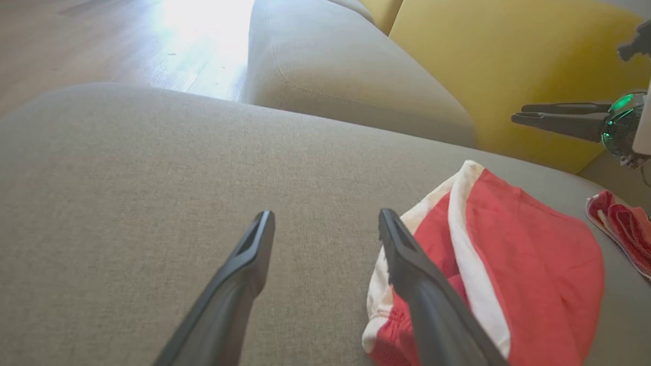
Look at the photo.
greater camera distance (the point at (x=171, y=325), the yellow cushion seen at (x=497, y=59)):
yellow cushion seen at (x=497, y=59)
d(the yellow cushion seen at (x=497, y=59), the point at (x=428, y=80)) (mm):
195
3D dist the point at (x=67, y=154) to the point at (x=171, y=325) (mm):
174
the point at (x=330, y=224) ↔ the point at (x=335, y=348) distance (mm):
89
